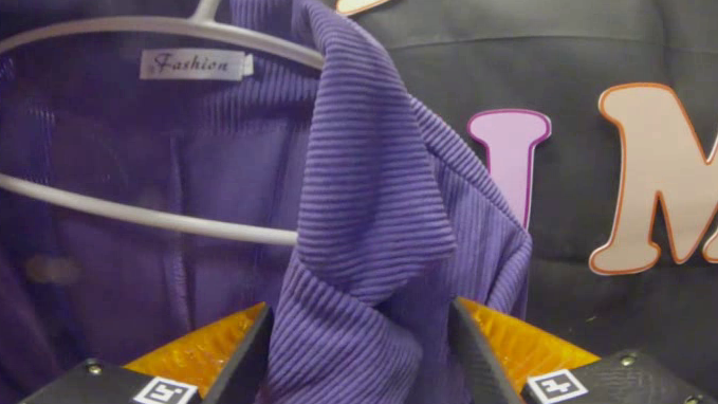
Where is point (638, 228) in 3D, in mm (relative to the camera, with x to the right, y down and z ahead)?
(395, 58, 358)

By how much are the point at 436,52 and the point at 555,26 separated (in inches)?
8.29

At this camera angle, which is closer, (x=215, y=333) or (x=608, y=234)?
(x=215, y=333)

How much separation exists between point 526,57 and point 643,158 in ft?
0.803

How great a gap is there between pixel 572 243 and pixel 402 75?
0.417 m

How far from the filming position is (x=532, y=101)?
0.426m

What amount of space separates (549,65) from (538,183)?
202 millimetres

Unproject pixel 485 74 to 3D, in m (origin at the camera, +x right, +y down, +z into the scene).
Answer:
(0.198, -0.219, 0.461)

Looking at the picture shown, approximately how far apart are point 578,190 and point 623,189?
69 millimetres

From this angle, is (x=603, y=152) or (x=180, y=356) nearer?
(x=180, y=356)

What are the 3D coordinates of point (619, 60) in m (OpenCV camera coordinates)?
(0.381, -0.217, 0.339)

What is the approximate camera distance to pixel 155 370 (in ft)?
0.258

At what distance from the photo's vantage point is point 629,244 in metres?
0.367

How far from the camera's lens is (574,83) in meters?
0.385

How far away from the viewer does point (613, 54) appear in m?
0.341

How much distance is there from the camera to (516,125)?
17.34 inches

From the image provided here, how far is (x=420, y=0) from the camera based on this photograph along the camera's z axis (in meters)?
0.505

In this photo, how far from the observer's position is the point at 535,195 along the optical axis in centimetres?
44.1

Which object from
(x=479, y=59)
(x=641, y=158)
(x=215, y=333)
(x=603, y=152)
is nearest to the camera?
(x=215, y=333)

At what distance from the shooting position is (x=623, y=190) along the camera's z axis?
362mm

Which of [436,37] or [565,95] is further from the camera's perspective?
[436,37]

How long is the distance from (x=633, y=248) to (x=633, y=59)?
31.1cm

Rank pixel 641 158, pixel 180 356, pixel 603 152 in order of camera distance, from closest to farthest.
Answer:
pixel 180 356, pixel 641 158, pixel 603 152
